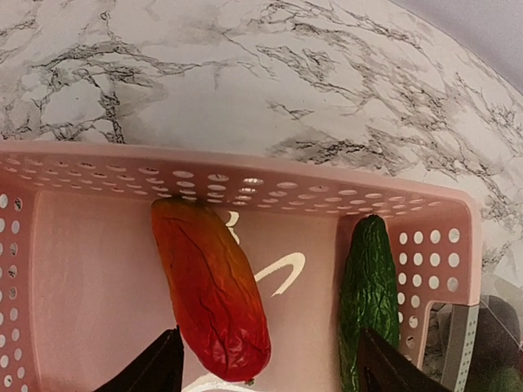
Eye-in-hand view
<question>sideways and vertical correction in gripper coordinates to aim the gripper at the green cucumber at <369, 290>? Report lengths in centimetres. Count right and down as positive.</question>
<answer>6.3, 2.8</answer>
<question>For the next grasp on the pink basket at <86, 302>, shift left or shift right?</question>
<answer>left</answer>
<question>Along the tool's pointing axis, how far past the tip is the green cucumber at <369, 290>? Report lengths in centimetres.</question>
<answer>5.8</answer>
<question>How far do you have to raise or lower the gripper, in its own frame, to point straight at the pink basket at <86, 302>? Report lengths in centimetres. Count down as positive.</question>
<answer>3.7</answer>
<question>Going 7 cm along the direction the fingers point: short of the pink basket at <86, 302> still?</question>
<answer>no</answer>
